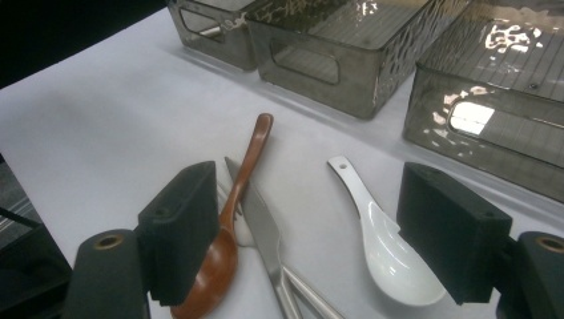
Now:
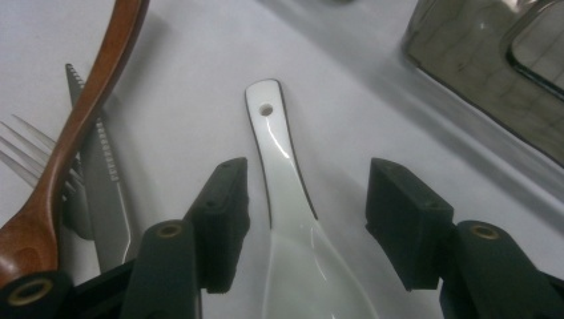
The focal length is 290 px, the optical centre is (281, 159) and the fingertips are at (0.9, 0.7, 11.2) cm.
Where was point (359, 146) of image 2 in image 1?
[394, 181]
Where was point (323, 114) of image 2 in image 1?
[371, 169]
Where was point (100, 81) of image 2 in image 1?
[252, 160]
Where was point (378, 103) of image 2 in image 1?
[398, 161]
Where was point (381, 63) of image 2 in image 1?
[394, 144]
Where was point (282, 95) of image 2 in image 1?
[348, 160]
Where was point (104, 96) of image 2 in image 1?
[254, 167]
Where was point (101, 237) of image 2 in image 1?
[260, 239]
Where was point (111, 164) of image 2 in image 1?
[261, 200]
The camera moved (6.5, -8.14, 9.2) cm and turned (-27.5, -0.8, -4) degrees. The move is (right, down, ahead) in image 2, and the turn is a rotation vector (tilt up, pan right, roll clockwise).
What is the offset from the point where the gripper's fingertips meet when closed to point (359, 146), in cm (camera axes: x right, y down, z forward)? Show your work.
In image 1: (394, 181)
Lens distortion: small
Corrected for the turn = (394, 181) rotated by (27.5, 0.8, 4) degrees = (411, 44)
Shift in y = 44 − 146 = -102 px
Pixels from centre = 44 − 159 = -115 px
Depth = (focal length × move down − pixels from centre × move ahead) / shift = (290 × (-8.14) − (-115) × 9.2) / (-102) = (-2360.6 − (-1058)) / (-102) = -1302.6 / (-102) = 12.8 cm
Right of the camera = (x − centre x) × depth / focal length = (359 − 281) × 12.8 / 290 = 3.4 cm
Down from the camera = (y − centre y) × depth / focal length = (146 − 159) × 12.8 / 290 = -0.6 cm
Offset = (right, down, depth) − fingertips = (3.4, -0.6, 12.8) − (0.9, 0.7, 11.2) = (2.5, -1.3, 1.6) cm
Is that point where the fingertips would close? no
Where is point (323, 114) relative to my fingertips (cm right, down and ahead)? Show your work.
In image 1: (371, 169)
Lens distortion: small
Corrected for the turn = (371, 169) rotated by (27.5, 0.8, 4) degrees = (389, 28)
Shift in y = 28 − 114 = -86 px
Pixels from centre = 28 − 159 = -131 px
Depth = (focal length × move down − pixels from centre × move ahead) / shift = (290 × (-8.14) − (-131) × 9.2) / (-86) = (-2360.6 − (-1205.2)) / (-86) = -1155.4 / (-86) = 13.4 cm
Right of the camera = (x − centre x) × depth / focal length = (323 − 281) × 13.4 / 290 = 1.9 cm
Down from the camera = (y − centre y) × depth / focal length = (114 − 159) × 13.4 / 290 = -2.1 cm
Offset = (right, down, depth) − fingertips = (1.9, -2.1, 13.4) − (0.9, 0.7, 11.2) = (1.0, -2.8, 2.2) cm
Is that point where the fingertips would close? no
